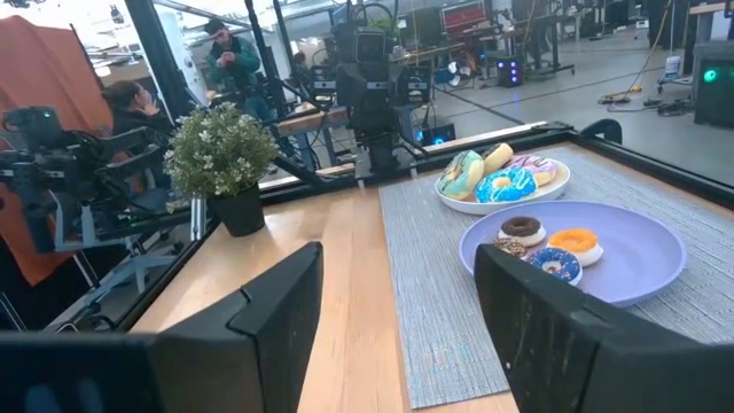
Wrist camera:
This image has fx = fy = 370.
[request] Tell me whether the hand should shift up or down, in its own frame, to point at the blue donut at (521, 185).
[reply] down
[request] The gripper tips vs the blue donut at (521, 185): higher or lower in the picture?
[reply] lower
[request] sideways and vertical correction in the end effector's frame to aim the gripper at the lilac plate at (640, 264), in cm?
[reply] right by 24.7 cm, down by 11.7 cm
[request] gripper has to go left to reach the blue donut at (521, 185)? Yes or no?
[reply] no
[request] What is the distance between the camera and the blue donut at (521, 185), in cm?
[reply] 49.8 cm
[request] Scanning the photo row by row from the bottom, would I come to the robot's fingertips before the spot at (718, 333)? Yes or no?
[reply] no
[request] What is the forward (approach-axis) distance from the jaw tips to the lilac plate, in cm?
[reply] 21.0 cm
